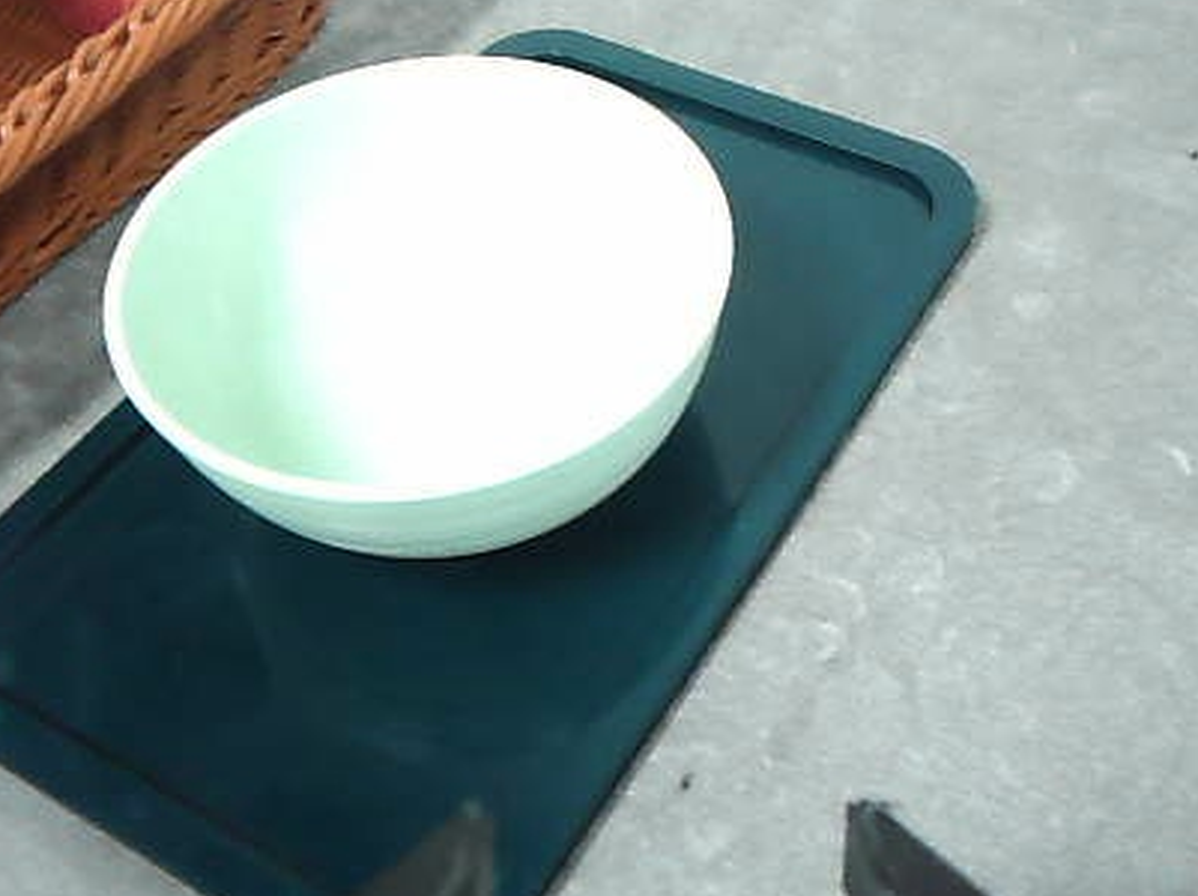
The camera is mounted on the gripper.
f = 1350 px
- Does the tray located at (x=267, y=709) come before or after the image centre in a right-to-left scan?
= after
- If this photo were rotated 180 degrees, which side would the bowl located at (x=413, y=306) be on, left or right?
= right
